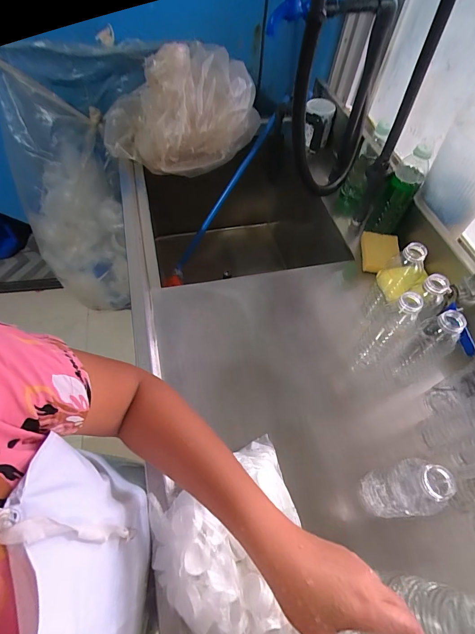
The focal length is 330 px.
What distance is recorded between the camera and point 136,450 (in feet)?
1.164

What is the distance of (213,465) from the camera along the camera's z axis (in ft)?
1.028

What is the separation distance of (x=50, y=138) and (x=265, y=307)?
1016 millimetres

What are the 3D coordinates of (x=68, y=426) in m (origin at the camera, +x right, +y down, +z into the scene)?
(-0.148, 0.096, 0.290)

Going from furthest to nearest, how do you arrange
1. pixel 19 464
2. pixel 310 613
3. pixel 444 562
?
pixel 444 562
pixel 310 613
pixel 19 464

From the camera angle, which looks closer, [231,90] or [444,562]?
[444,562]

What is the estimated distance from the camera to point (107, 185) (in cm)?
123.0

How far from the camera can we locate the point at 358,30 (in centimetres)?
89.2

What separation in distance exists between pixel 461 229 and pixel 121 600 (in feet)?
2.760

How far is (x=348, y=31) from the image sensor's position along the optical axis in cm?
90.9

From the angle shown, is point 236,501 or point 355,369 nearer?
point 236,501

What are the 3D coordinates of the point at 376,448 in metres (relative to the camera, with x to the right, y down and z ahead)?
(0.255, 0.240, 0.607)

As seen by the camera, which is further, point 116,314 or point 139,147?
point 116,314

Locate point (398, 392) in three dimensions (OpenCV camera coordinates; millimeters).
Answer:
(289, 136, 597)

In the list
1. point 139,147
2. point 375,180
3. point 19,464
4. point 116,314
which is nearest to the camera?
point 19,464

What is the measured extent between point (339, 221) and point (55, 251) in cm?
121.1

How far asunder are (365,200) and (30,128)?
111.1 cm

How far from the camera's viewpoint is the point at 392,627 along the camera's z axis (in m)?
0.257

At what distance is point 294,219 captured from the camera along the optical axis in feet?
4.264

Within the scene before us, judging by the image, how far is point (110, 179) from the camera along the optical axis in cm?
122.5

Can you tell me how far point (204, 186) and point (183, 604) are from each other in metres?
1.114

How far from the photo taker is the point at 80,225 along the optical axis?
1350 mm

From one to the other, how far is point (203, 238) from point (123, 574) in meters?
1.140
